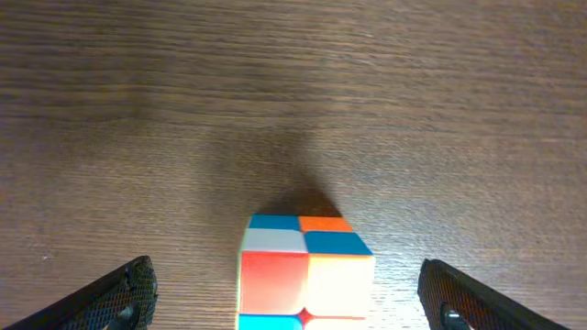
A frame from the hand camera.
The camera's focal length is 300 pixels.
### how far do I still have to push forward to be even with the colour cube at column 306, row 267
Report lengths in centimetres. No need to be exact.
1

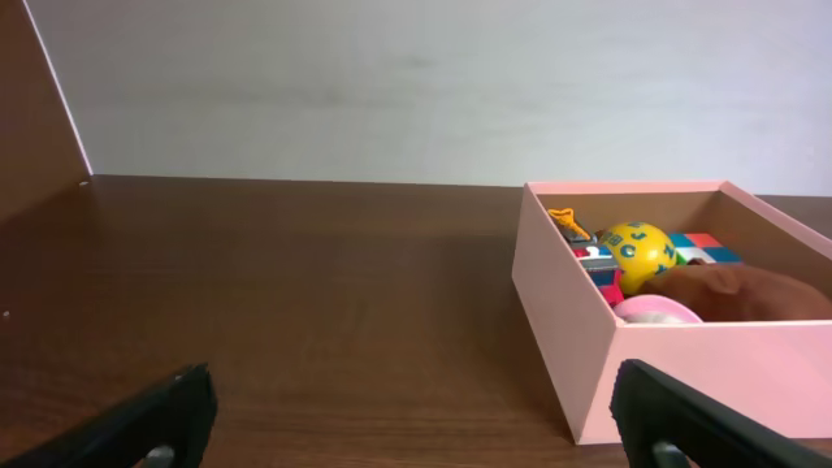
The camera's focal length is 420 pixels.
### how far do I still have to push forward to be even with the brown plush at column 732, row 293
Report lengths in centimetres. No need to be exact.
17

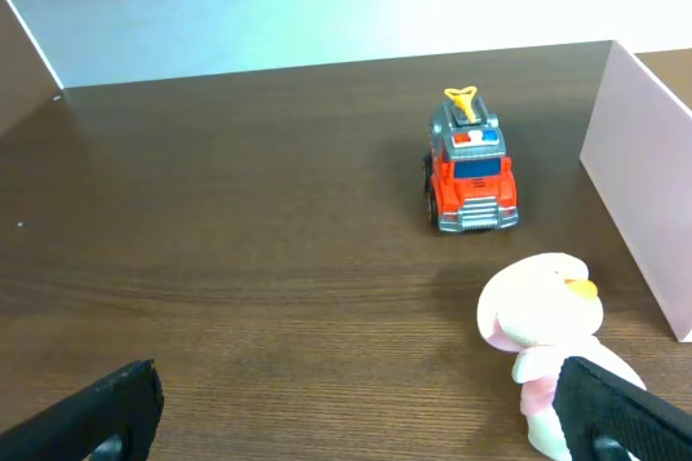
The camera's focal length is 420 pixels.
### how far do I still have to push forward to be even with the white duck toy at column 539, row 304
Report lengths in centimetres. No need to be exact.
11

